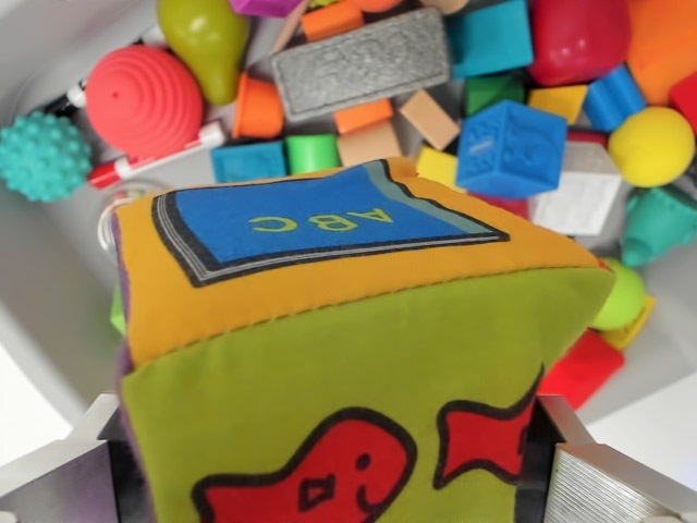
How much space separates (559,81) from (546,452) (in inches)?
14.72

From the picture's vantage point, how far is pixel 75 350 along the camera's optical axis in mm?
443

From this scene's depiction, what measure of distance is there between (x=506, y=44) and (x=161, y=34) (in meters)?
0.265

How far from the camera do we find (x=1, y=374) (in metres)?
0.533

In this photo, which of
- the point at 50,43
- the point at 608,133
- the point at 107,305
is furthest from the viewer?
the point at 107,305

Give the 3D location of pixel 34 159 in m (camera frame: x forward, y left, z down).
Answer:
(0.423, 0.246, -0.079)

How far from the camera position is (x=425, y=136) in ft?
1.534

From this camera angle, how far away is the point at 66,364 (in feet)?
1.414

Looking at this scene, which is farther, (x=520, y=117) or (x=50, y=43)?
(x=50, y=43)

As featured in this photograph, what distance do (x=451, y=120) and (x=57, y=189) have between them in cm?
31.3

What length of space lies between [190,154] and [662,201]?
0.388 m

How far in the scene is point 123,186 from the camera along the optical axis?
1.568 ft

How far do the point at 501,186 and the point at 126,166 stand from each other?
0.305m

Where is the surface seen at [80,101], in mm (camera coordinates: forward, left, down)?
(452, 225, -131)

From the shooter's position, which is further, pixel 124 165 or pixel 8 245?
pixel 124 165

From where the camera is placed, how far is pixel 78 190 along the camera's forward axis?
1.567 feet

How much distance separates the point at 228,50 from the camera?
411 millimetres

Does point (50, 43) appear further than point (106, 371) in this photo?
No

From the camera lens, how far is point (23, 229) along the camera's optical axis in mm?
445

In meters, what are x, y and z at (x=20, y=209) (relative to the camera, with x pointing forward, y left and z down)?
(0.450, 0.273, -0.043)

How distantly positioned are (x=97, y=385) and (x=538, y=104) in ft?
1.354

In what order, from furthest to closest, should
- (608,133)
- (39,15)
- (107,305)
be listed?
(107,305), (608,133), (39,15)

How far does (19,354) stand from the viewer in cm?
41.2
